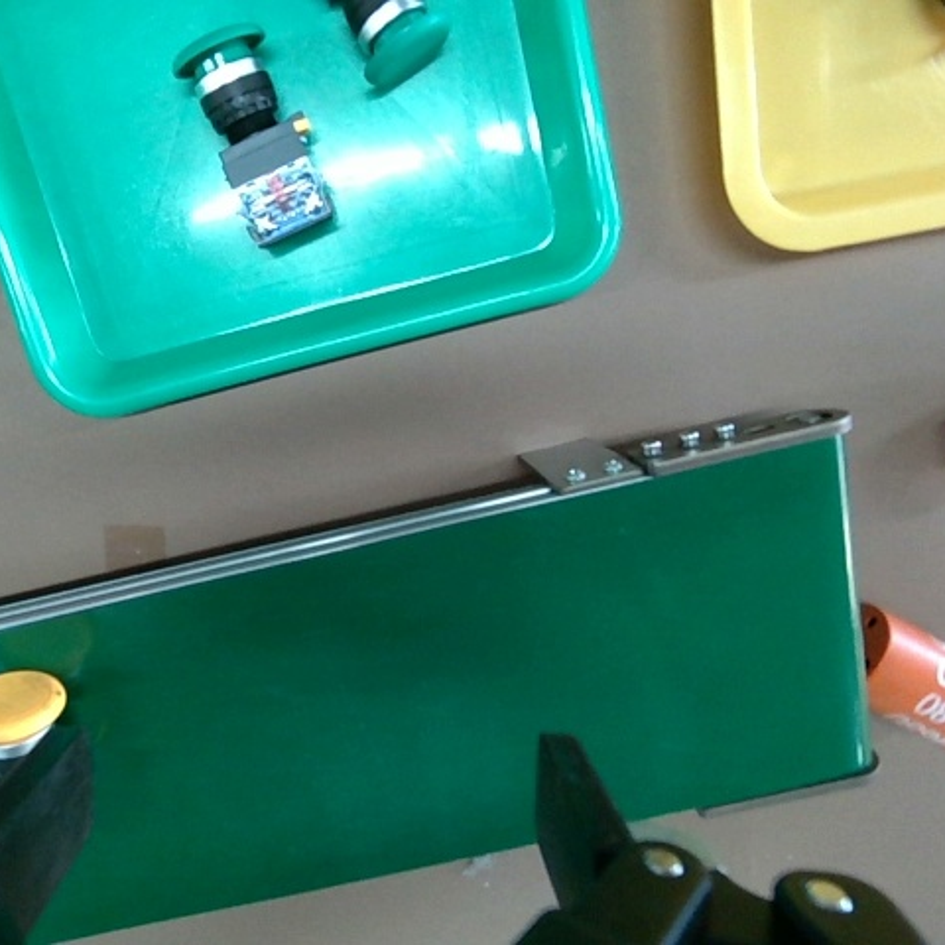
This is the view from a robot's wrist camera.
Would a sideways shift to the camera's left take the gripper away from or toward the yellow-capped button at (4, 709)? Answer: toward
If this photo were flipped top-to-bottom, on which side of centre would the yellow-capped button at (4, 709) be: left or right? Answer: left
